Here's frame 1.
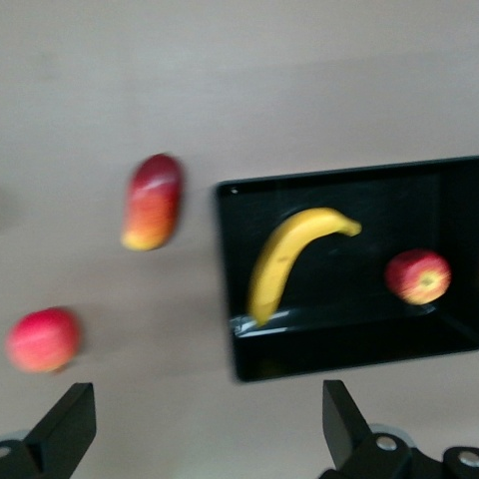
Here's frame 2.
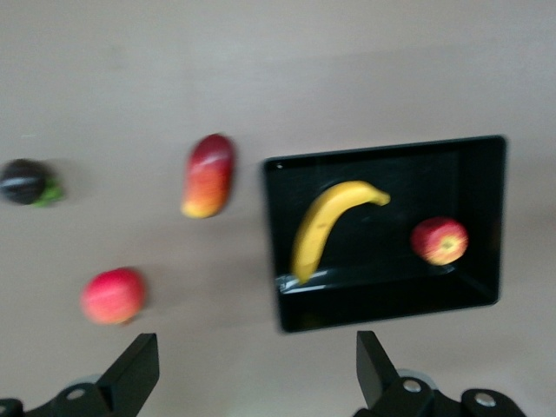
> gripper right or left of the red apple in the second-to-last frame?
left
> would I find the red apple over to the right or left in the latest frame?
right
